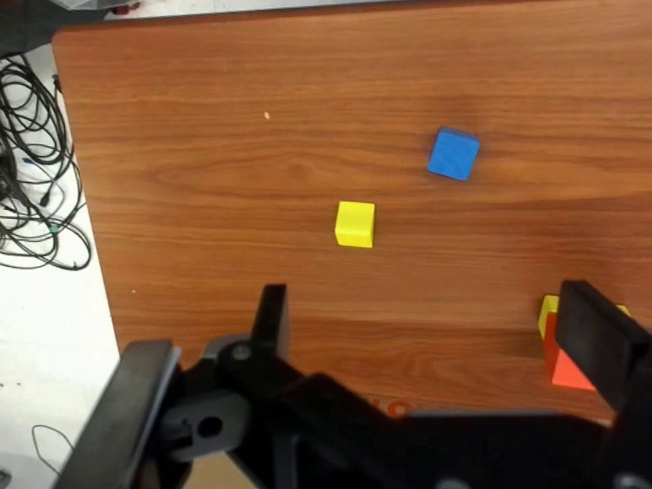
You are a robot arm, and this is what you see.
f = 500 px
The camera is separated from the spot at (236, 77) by 41 centimeters.
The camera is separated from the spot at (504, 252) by 41 centimeters.
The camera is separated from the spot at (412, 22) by 37 centimeters.
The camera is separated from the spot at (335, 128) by 41 centimeters.
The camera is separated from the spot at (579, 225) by 39 centimeters.
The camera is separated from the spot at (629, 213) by 38 centimeters.
